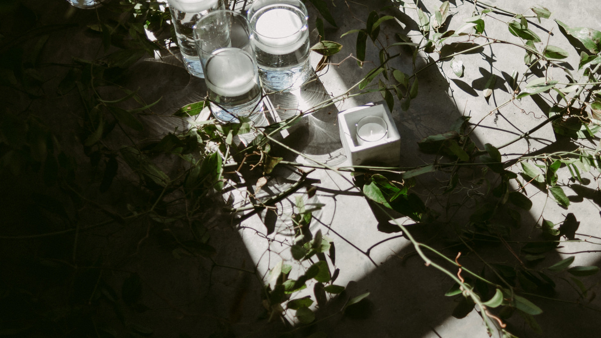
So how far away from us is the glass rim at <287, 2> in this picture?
Maybe 0.851 m.
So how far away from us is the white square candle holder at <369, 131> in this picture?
Maybe 0.814 m.
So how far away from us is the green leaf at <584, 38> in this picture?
Maybe 0.921 m.
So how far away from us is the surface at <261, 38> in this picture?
Maybe 0.811 m.
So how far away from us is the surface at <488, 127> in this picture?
Maybe 0.890 m.
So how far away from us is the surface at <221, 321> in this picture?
Maybe 0.761 m.
